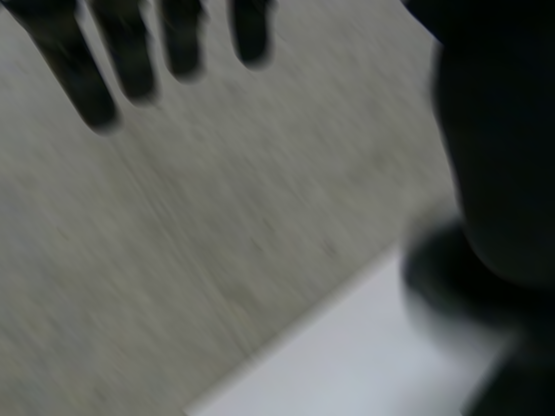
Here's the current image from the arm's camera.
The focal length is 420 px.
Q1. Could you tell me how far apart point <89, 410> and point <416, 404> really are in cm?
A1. roughly 43.8 cm

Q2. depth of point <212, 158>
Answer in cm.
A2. roughly 67.1 cm

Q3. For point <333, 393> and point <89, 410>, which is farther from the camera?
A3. point <89, 410>

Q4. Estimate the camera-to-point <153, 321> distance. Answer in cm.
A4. roughly 59.8 cm

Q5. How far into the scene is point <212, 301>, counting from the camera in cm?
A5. roughly 63.6 cm

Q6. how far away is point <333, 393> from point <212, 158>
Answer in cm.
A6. roughly 39.8 cm

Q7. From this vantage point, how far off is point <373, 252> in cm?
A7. roughly 76.2 cm

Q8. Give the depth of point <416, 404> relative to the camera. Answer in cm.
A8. roughly 34.9 cm

